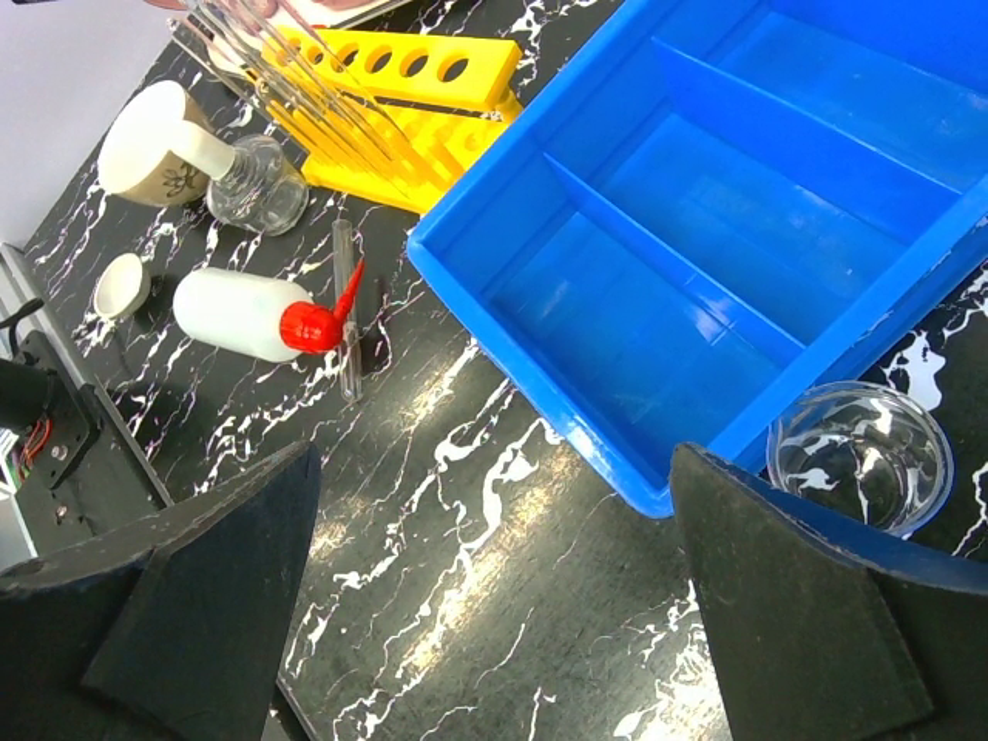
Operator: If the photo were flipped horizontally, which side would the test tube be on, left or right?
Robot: right
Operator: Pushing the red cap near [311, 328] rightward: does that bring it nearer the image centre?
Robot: yes
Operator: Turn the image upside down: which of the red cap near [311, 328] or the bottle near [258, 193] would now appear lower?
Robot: the bottle
